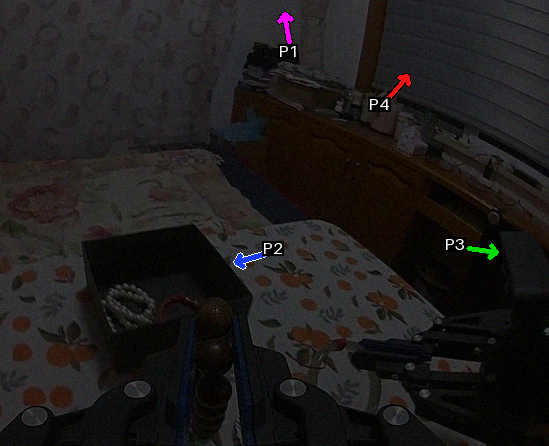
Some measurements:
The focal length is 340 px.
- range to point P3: 0.711 m
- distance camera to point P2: 0.423 m
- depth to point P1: 2.187 m
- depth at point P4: 1.778 m
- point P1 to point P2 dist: 2.399 m
